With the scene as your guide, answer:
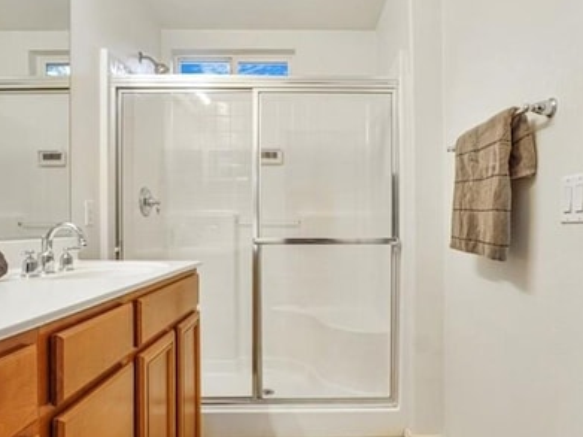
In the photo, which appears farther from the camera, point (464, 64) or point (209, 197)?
point (209, 197)

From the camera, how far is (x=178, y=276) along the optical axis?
174 centimetres

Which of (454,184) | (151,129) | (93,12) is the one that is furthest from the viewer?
(151,129)

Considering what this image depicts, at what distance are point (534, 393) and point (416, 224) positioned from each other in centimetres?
107

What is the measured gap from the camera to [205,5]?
128 inches

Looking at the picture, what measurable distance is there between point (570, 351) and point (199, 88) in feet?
7.04

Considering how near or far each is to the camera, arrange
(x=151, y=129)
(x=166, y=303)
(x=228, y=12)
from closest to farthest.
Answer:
(x=166, y=303) < (x=151, y=129) < (x=228, y=12)

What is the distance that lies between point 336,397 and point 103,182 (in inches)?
67.0

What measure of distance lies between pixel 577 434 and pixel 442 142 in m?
1.49

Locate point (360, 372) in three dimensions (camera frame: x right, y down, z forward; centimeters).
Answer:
(43, 95, 267)

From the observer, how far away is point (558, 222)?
3.81 feet

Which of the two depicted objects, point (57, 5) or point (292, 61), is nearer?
point (57, 5)

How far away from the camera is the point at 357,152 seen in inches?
113

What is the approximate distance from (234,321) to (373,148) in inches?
58.5

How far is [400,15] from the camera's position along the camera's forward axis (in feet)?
8.52

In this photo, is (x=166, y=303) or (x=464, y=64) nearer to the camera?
(x=166, y=303)

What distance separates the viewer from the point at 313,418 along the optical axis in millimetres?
2287

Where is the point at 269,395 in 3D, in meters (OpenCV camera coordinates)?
(-0.12, 1.02, 2.51)

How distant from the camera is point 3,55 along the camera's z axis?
66.4 inches

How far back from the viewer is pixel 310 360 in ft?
9.57

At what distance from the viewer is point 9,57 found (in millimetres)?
1720

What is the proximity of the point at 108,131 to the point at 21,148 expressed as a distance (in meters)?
0.72

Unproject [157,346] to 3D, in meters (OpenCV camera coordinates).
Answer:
(-0.42, 0.41, 1.43)
